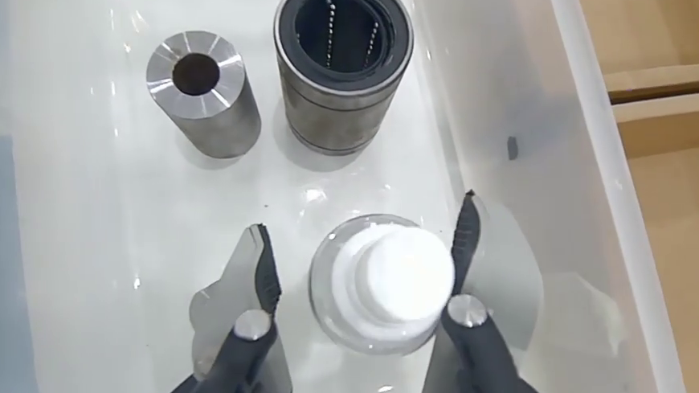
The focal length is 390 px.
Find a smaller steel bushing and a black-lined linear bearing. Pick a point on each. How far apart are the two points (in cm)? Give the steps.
Smaller steel bushing: at (200, 93), depth ≈ 16.0 cm
Black-lined linear bearing: at (341, 60), depth ≈ 17.0 cm
Difference in the image plane ≈ 6.1 cm
Depth difference = 17.0 − 16.0 = 1.0 cm
Straight-line distance = √(difference in the image plane² + depth difference²) = √(6.1² + 1.0²) = 6.2 cm
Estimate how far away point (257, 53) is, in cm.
20.8
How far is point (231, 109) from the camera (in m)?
0.154
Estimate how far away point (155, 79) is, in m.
0.148
